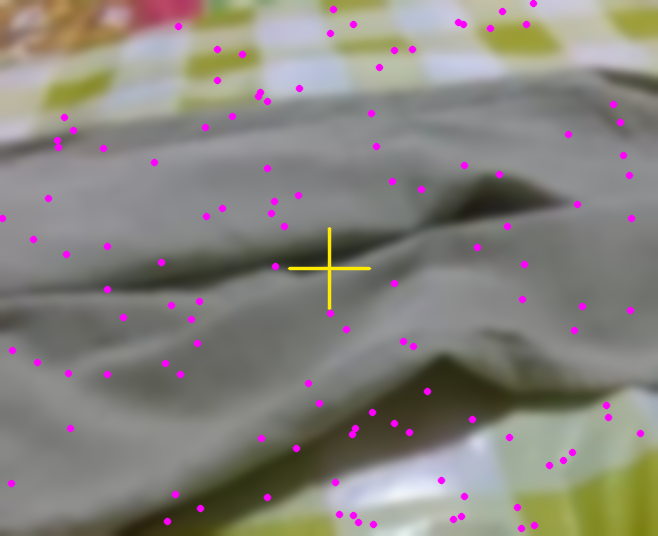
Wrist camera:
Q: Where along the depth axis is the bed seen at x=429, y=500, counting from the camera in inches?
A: 8.7
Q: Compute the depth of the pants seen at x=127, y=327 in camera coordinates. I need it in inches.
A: 11.2
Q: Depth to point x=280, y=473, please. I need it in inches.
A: 9.0
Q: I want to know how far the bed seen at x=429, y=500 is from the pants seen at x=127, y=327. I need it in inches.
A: 5.3
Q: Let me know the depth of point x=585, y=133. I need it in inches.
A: 17.0
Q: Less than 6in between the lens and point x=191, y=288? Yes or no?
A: no
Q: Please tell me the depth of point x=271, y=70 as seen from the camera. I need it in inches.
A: 20.9
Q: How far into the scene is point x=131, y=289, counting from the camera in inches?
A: 12.6
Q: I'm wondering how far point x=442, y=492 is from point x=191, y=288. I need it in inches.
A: 5.9
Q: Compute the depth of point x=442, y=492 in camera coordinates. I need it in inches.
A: 8.8
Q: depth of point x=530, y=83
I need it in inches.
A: 18.4
